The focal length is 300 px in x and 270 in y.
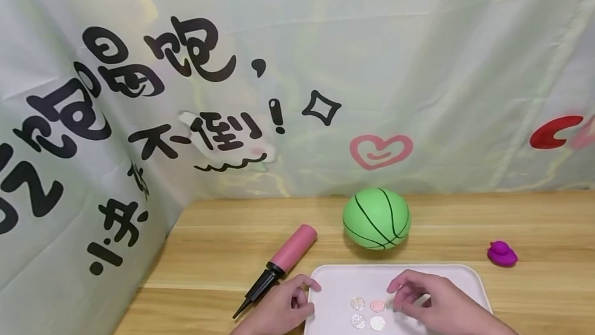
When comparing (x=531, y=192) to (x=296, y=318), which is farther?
(x=531, y=192)

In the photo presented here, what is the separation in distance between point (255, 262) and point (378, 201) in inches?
11.77

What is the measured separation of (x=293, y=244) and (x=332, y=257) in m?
0.086

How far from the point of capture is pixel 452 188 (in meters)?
0.650

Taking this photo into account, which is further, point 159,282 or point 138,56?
point 159,282

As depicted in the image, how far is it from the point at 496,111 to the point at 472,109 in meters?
0.042

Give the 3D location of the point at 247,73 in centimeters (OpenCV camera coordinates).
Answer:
(-8.0, -17.0, 50.7)

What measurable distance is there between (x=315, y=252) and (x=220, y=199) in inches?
12.64

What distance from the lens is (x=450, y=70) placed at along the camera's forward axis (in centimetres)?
44.6

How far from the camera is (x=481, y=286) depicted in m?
0.477

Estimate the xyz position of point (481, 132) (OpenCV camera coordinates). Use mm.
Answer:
(336, -70, 525)

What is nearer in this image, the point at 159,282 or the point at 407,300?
the point at 407,300

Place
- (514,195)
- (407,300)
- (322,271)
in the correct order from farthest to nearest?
(514,195) → (322,271) → (407,300)

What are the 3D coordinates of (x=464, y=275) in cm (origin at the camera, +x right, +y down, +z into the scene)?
(29.6, 21.3, 50.0)

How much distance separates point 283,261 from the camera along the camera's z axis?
22.84 inches

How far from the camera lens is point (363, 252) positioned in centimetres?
59.5

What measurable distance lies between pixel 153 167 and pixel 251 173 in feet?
0.687

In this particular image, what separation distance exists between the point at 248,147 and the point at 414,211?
1.299 feet

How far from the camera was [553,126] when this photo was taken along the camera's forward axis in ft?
1.621

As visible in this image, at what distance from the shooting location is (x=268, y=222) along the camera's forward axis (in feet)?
2.337

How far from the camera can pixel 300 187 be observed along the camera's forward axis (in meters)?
0.732

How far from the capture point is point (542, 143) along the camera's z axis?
1.717 ft

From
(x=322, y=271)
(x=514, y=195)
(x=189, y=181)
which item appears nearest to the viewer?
(x=322, y=271)
